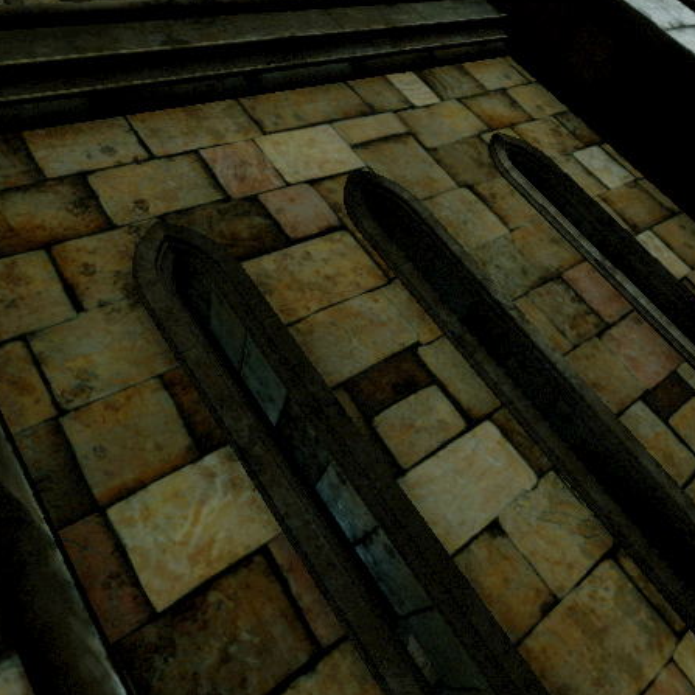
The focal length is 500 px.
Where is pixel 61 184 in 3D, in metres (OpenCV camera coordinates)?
(-1.06, -0.60, 1.88)

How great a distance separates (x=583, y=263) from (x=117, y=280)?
207 cm

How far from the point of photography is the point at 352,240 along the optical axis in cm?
213

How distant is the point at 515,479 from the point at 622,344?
37.1 inches

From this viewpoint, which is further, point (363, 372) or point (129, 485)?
point (363, 372)

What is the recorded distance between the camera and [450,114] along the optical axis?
114 inches

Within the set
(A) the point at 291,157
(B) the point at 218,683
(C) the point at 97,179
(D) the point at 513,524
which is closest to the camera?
(B) the point at 218,683

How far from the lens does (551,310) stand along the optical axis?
2.21m

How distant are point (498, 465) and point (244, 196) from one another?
57.1 inches

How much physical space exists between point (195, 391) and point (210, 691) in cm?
83

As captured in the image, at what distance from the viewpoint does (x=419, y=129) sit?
2718 mm

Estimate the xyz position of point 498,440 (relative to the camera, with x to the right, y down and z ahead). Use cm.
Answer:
(53, 34, 176)

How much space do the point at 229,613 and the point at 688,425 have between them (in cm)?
192

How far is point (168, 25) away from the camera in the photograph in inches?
92.8

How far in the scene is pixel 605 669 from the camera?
1.40 metres

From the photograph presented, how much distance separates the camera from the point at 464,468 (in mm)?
1656

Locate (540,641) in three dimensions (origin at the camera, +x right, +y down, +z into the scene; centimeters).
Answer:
(56, 86, 140)

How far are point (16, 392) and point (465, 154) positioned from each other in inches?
91.6

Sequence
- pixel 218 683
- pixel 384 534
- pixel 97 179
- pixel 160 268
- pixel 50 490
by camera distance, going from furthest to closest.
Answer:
pixel 97 179, pixel 160 268, pixel 384 534, pixel 50 490, pixel 218 683

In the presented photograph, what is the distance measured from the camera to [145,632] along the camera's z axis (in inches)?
45.7

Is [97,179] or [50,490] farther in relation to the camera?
[97,179]

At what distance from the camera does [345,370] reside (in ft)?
5.74
